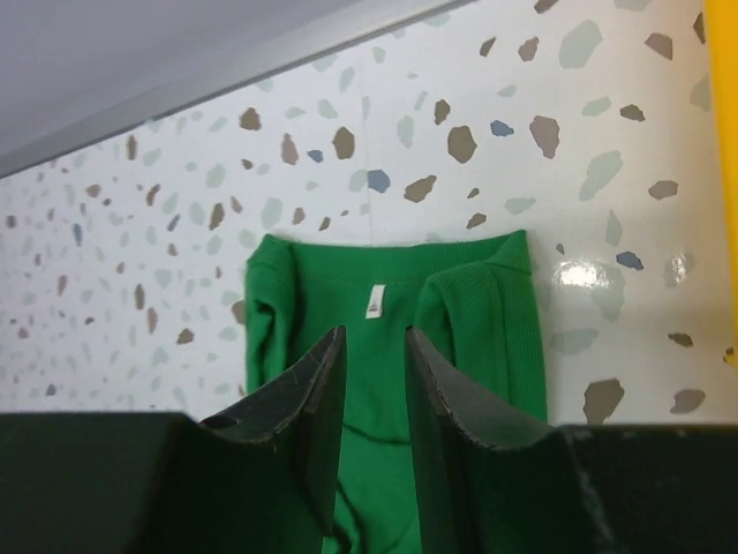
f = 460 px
### Estimate depth: the spot at 468,27. Roughly is fine. Reply in plain English.
The z-distance from the camera to the spot at 468,27 is 0.23 m.

### Which is nearer to the camera, would you say: the spot at 353,221 or the spot at 2,136? Reply in plain English.
The spot at 353,221 and the spot at 2,136 differ in depth, and the closer of them is the spot at 353,221.

### Give me the range from the camera to the spot at 721,372. Roughly is fine. Reply in plain English.
Judging by eye, the spot at 721,372 is 0.18 m from the camera.

### Which is closer to the camera if you compare the spot at 442,232 and the spot at 604,209? Reply in plain English.
The spot at 442,232 and the spot at 604,209 differ in depth, and the closer of them is the spot at 604,209.

### distance from camera to the spot at 186,346? Roughly is fine. Reply in plain English.
The spot at 186,346 appears at a camera distance of 0.33 m.

